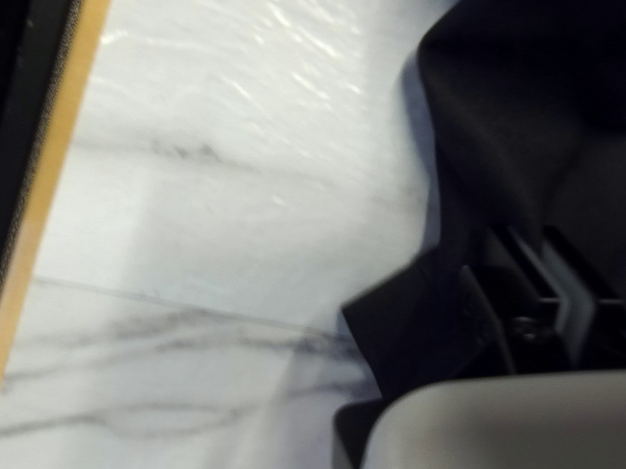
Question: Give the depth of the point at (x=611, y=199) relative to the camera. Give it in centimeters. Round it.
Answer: 18

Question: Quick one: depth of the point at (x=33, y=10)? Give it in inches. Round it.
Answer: 5

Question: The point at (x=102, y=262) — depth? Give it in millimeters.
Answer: 152

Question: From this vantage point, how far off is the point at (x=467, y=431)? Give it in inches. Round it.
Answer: 3

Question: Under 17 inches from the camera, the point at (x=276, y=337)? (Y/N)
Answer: Y

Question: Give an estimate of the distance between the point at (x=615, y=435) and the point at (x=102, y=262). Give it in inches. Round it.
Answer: 5

